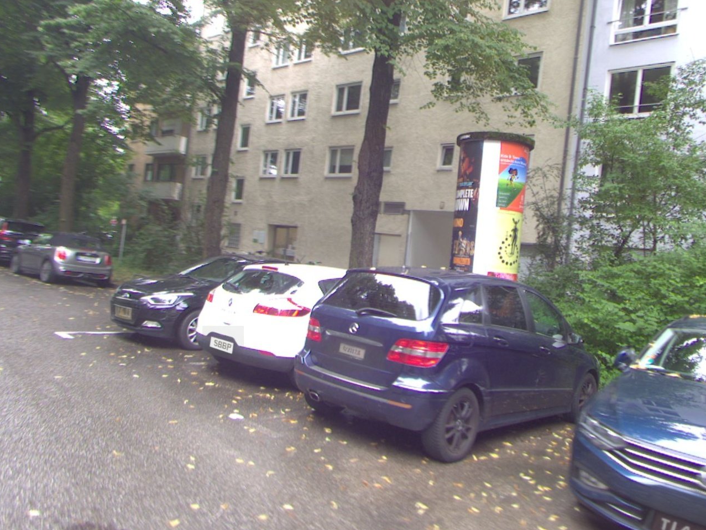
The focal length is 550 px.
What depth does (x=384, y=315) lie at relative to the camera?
4.60m

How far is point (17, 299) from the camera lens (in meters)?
11.5

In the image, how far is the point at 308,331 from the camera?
5.27 m

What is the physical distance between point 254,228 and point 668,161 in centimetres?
2305

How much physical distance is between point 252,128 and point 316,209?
7054mm

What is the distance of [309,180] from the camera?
86.1 feet

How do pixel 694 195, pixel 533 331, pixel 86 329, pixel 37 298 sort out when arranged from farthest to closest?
1. pixel 37 298
2. pixel 694 195
3. pixel 86 329
4. pixel 533 331

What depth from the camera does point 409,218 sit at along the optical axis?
2187 centimetres

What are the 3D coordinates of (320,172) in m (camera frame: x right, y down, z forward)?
(-1.48, -4.14, 25.71)

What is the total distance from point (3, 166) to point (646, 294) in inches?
1482

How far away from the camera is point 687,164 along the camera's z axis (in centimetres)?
901

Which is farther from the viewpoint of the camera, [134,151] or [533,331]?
[134,151]

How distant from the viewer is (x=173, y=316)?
26.2 feet

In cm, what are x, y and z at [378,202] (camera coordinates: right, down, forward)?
(60, -136, 1226)

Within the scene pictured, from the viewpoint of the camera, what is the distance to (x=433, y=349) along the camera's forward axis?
4339mm

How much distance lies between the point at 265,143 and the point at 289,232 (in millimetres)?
4900

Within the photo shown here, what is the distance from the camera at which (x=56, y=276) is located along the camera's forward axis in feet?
51.2

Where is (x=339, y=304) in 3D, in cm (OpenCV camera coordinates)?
(-13, 37, 534)

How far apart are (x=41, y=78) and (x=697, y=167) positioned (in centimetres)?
2355

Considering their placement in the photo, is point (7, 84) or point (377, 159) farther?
point (7, 84)

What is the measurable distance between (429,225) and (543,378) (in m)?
17.5

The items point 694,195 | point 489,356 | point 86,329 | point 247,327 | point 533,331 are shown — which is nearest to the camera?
point 489,356

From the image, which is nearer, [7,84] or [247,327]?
[247,327]
